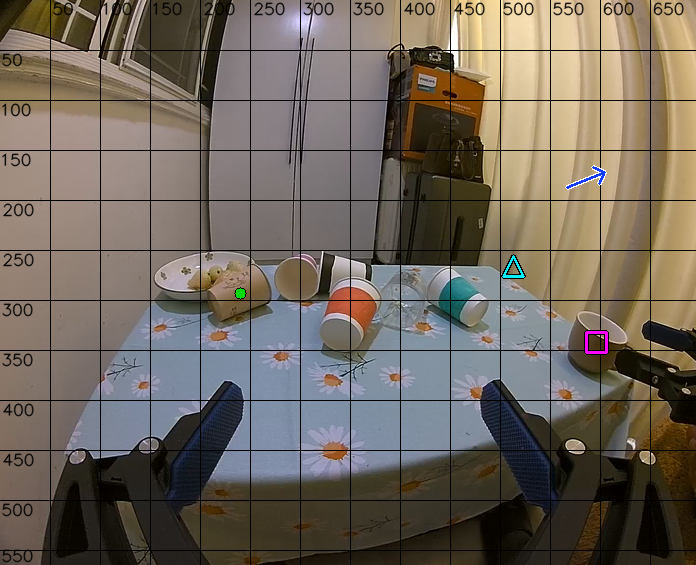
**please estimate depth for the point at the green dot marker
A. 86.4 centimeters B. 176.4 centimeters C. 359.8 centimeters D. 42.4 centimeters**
D

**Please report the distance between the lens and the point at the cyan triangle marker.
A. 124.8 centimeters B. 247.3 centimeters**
A

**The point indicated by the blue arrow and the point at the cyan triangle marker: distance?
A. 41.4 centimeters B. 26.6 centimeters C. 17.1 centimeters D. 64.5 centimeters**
D

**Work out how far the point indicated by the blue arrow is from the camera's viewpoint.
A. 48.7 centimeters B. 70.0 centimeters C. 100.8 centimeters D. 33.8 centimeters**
B

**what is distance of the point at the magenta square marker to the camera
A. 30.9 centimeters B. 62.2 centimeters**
A

